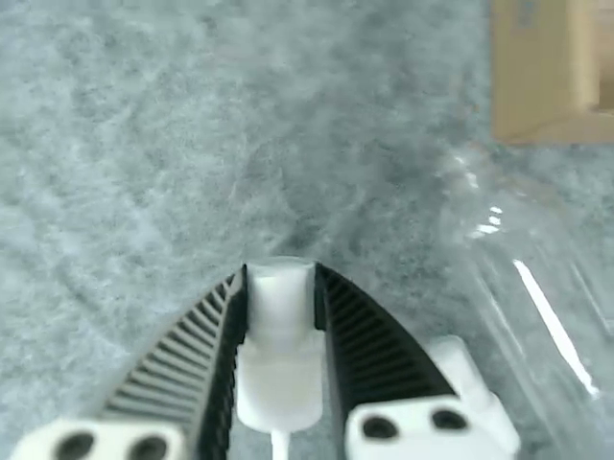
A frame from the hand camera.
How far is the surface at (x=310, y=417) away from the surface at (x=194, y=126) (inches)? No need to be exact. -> ~5 in
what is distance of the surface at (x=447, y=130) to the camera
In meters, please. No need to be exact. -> ~0.17 m
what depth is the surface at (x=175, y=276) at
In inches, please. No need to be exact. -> ~7 in
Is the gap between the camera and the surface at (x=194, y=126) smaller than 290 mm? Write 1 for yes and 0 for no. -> 1
